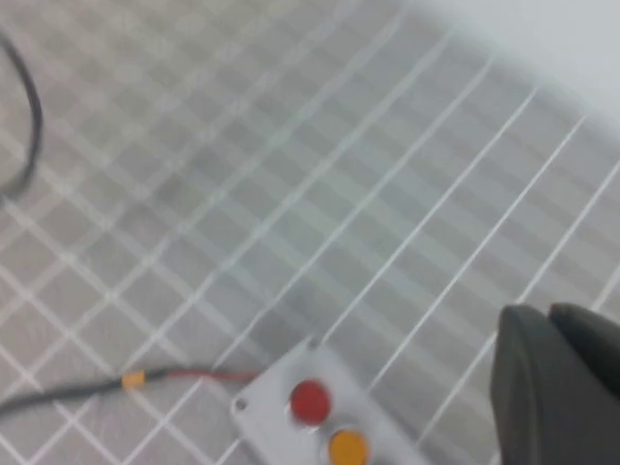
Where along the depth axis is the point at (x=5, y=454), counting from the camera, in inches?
17 inches
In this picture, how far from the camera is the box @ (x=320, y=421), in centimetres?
38 centimetres
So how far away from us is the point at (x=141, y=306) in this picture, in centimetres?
49 centimetres
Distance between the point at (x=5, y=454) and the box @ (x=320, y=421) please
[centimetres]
22 centimetres
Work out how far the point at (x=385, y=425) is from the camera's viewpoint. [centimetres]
40 centimetres
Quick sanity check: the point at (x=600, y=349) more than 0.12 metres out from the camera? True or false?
false
